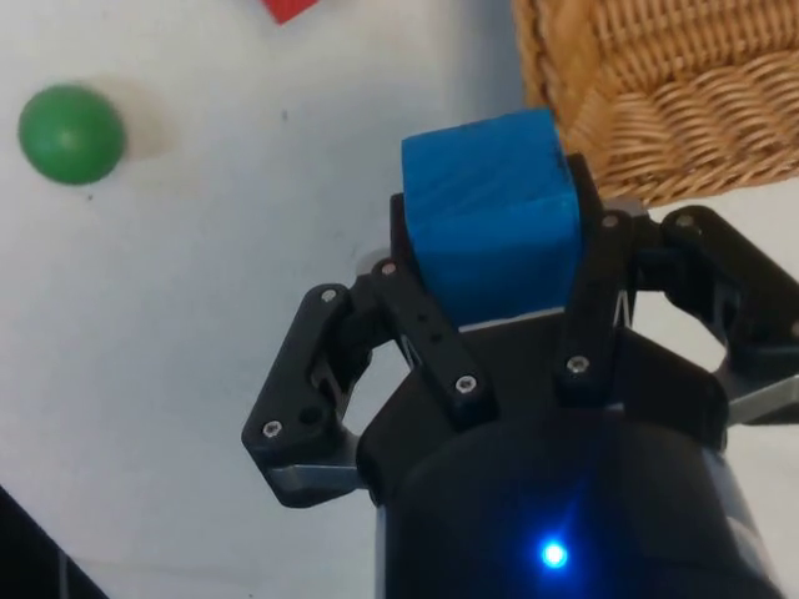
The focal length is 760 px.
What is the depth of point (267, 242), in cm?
41.3
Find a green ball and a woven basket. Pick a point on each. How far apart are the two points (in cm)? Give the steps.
Green ball: pixel (70, 127), depth ≈ 32.9 cm
Woven basket: pixel (672, 92), depth ≈ 33.6 cm
Difference in the image plane ≈ 26.1 cm
Depth difference = 33.6 - 32.9 = 0.7 cm
Total distance = √(difference in the image plane² + depth difference²) = √(26.1² + 0.7²) = 26.1 cm
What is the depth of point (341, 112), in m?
0.362
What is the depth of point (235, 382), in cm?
48.7
